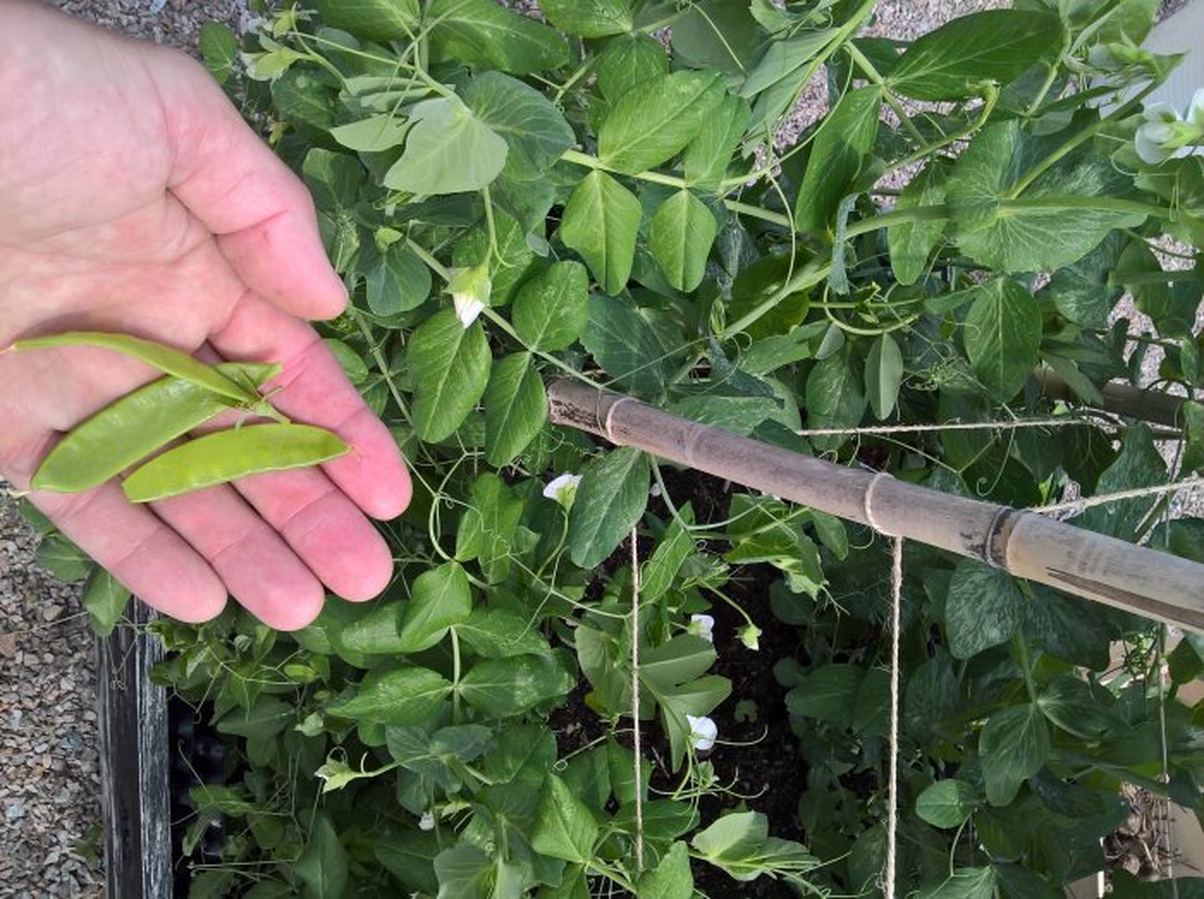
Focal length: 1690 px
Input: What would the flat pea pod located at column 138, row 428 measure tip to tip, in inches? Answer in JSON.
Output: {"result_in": 2.8}
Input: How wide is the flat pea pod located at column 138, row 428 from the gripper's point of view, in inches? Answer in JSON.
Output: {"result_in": 0.6}
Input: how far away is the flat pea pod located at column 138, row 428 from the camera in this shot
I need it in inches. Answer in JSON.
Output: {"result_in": 17.4}
